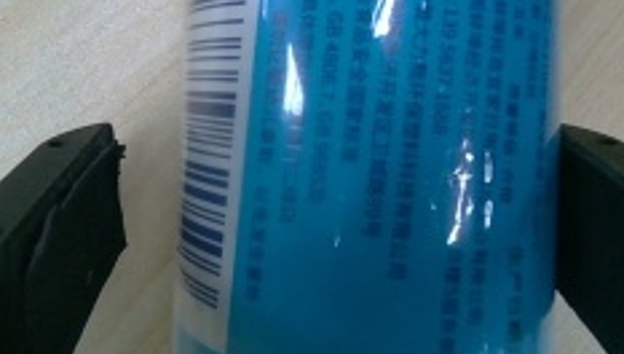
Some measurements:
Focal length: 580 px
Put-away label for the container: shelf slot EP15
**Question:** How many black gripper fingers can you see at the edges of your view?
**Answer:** There are two black gripper fingers in view.

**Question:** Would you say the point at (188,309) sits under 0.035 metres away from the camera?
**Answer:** no

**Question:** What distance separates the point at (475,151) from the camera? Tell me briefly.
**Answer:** The point at (475,151) sits 0.063 metres from the camera.

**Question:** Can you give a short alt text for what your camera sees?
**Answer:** A shiny blue container with a barcode and printed text sits between two black gripper fingers over a pale surface.

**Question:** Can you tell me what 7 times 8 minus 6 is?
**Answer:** It is 50, since 7 times 8 is 56 and taking away 6 leaves 50.

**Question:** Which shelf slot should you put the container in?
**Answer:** Shelf slot EP15

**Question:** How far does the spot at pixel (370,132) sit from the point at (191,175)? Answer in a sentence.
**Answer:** As the crow flies, the point at (191,175) to the spot at pixel (370,132) is 0.023 metres.

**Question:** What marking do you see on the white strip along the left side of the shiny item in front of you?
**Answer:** Dark barcode lines

